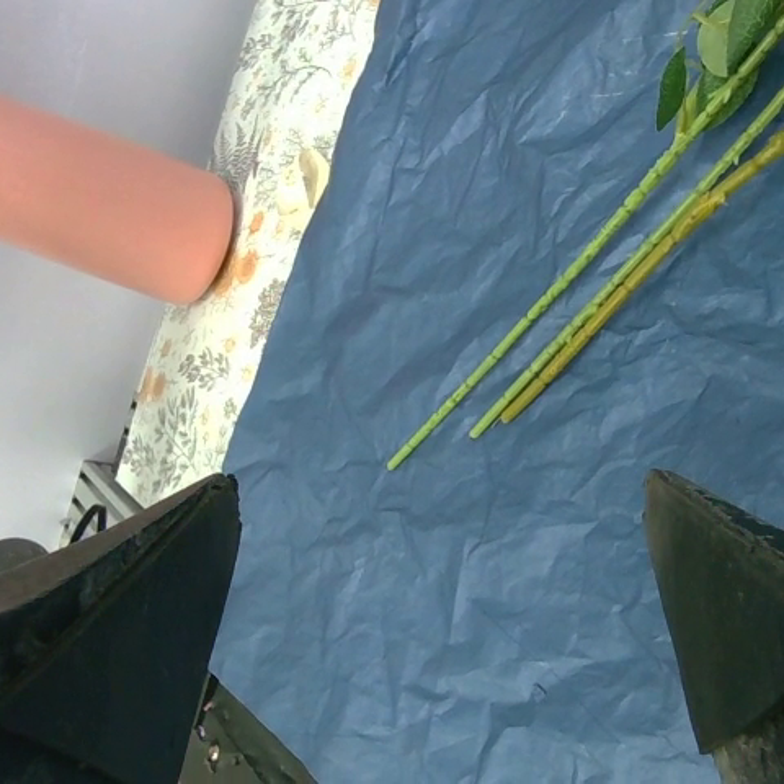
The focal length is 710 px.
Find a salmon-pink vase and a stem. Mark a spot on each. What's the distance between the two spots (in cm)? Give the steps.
Salmon-pink vase: at (59, 188), depth ≈ 52.6 cm
Stem: at (752, 134), depth ≈ 26.4 cm
Offset across the image ≈ 40.9 cm
Depth offset = 52.6 − 26.4 = 26.2 cm
Total distance = √(offset across the image² + depth offset²) = √(40.9² + 26.2²) = 48.6 cm
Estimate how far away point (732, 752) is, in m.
0.105
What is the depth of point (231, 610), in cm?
46.5
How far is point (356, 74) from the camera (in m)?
0.518
